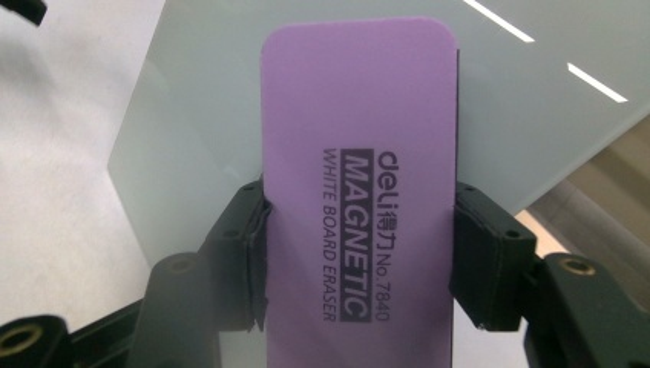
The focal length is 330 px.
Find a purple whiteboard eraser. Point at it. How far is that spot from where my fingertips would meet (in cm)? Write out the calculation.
Where the fingertips would meet: pixel (350, 203), depth ~ 11.2 cm
Purple whiteboard eraser: pixel (359, 75), depth ~ 8.3 cm
Ahead = object depth - fingertip depth = 8.3 - 11.2 = -2.9 cm
Right of the fingertips ~ 0.0 cm
Down from the fingertips ~ -3.3 cm
Distance = sqrt(ahead**2 + right**2 + down**2) = sqrt((-2.9)**2 + 0.0**2 + (-3.3)**2) = 4.4 cm
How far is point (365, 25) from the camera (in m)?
0.081
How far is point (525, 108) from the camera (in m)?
0.109
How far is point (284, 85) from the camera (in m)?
0.086
